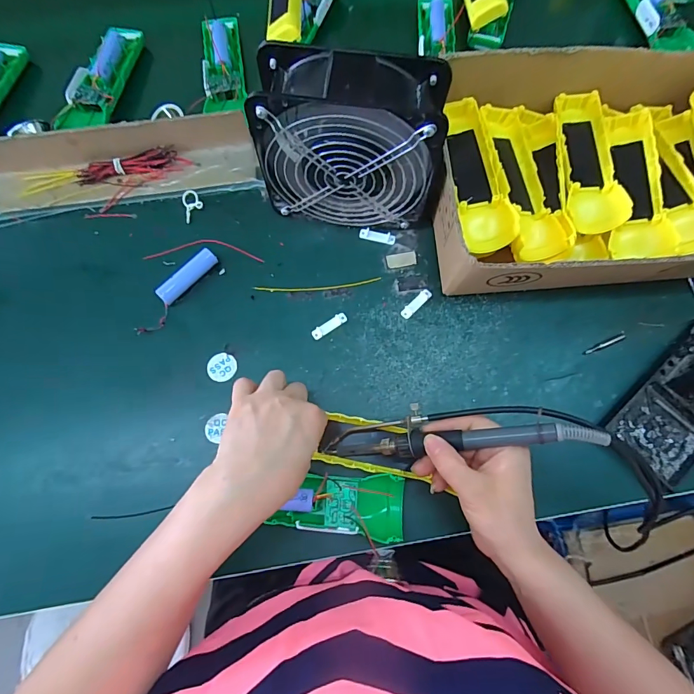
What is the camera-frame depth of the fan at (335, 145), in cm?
36.0
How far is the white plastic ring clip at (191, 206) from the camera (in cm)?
42.4
